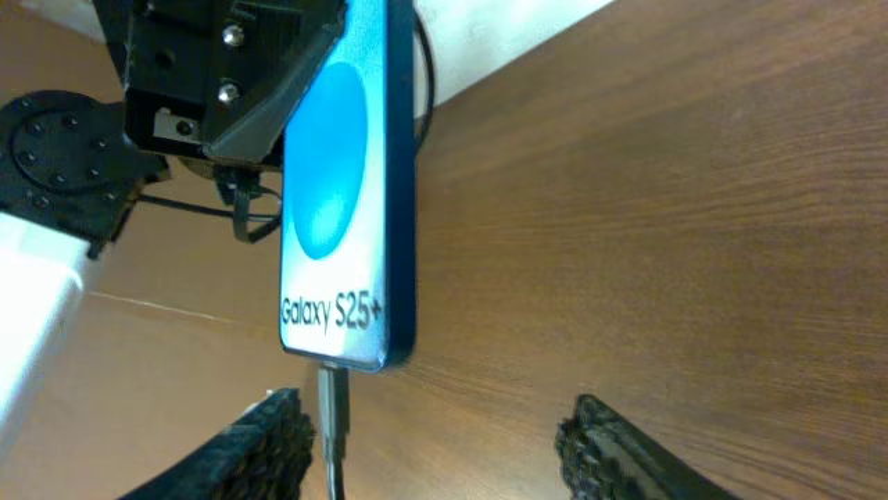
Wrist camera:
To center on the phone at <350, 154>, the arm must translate left.
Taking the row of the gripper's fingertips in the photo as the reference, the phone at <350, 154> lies above it.
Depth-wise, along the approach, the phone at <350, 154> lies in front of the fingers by 40 mm.
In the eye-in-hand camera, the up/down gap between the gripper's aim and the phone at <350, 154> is 46 mm up.
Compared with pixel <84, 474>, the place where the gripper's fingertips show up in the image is higher.
